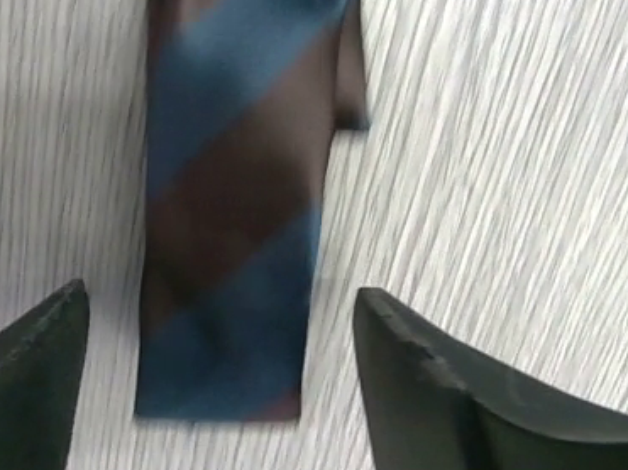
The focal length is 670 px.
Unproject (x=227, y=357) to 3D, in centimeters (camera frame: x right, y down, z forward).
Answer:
(-1.9, 2.7, 14.8)

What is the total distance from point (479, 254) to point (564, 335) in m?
0.041

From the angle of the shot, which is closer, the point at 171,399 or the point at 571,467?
the point at 571,467

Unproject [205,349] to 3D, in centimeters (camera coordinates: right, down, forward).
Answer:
(-2.4, 2.5, 14.6)

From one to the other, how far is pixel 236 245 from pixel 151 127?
0.098 feet

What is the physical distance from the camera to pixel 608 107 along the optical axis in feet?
0.540

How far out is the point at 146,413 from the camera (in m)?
0.152

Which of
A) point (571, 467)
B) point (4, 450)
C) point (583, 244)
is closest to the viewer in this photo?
point (571, 467)

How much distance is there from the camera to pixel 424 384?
0.102m

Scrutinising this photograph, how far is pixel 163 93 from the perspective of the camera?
124 millimetres

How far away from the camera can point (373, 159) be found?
15.4 cm

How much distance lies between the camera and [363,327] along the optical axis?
14.4 centimetres

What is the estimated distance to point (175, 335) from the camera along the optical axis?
0.144 m

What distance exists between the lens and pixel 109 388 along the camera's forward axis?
0.162 metres

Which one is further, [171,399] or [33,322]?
[171,399]

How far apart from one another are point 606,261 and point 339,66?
97 millimetres

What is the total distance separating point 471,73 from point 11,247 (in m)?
0.109

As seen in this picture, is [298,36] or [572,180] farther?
[572,180]

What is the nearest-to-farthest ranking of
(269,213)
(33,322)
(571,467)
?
(571,467), (33,322), (269,213)

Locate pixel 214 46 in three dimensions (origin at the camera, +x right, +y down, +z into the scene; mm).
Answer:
(-18, -35, 120)

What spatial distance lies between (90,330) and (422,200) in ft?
0.278

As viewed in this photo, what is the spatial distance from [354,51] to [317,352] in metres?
0.077

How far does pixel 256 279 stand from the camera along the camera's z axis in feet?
0.464
